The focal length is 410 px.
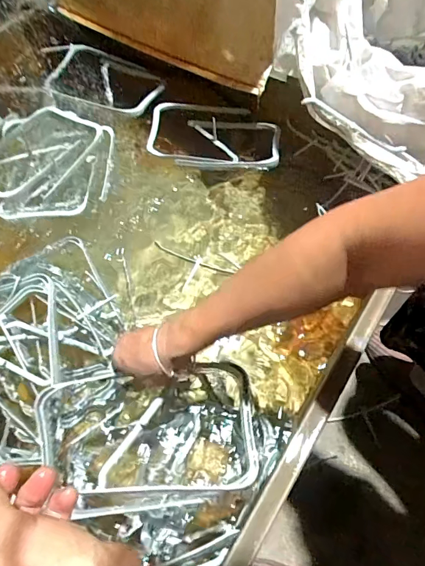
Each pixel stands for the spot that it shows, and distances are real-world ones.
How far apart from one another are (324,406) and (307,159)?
1.581 ft

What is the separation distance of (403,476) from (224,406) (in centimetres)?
36.9

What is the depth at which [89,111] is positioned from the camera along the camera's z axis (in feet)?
2.736

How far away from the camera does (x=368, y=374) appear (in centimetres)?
73.7

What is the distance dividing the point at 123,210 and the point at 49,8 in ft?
1.947

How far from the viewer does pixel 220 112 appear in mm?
843

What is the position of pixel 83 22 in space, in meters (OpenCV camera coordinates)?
(-0.291, -0.589, 0.930)

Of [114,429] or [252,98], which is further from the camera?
[252,98]

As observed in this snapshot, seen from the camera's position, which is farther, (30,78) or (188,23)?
(30,78)

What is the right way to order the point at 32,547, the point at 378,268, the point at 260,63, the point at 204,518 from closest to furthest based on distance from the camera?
the point at 32,547 < the point at 378,268 < the point at 204,518 < the point at 260,63

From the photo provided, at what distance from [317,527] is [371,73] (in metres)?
0.688

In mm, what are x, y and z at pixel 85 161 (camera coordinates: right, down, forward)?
(-234, -224, 757)

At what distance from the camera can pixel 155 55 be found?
86.0 cm

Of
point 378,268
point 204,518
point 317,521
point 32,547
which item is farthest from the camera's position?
point 317,521

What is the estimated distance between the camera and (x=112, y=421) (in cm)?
52.8

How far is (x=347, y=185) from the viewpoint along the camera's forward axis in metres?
0.712

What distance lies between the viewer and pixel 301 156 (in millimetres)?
768

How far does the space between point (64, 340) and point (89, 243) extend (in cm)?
16.9

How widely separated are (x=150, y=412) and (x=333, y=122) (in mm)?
470

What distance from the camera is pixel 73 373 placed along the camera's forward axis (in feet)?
1.874

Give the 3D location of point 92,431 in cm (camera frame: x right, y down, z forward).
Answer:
(-15.2, 19.0, 52.3)

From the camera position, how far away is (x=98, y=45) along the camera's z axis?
3.052 feet

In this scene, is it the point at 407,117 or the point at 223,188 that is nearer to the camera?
the point at 407,117
